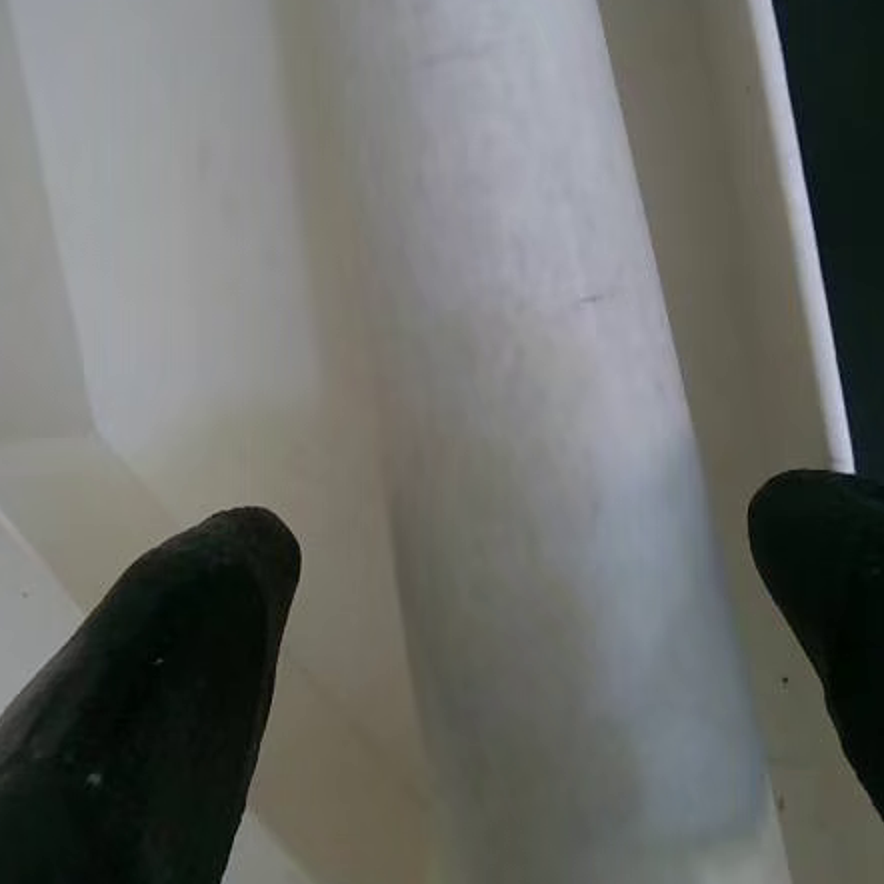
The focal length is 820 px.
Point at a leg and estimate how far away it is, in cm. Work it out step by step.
Pixel: (531, 429)
Endpoints: (391, 436), (678, 375)
Size in the image = √((678 − 391)² + (436 − 375)²) = 293 px
Physical size ≈ 3.6 cm
Distance = focal length × physical size / size in the image = 820 × 3.6 / 293 = 10.1 cm
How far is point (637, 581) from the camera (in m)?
0.091
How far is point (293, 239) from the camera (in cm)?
13.9
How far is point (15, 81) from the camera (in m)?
0.144
